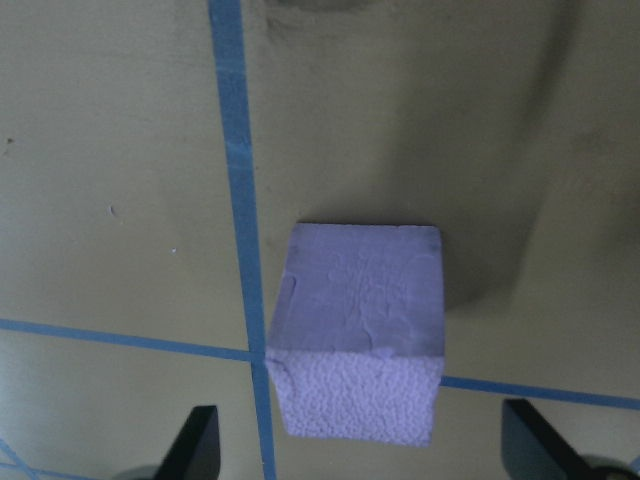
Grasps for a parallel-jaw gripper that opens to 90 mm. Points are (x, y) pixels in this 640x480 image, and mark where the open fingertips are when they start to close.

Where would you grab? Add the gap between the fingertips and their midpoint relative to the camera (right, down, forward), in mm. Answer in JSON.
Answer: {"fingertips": [[264, 327], [462, 335]], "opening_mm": 76, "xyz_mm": [14, 35, 177]}

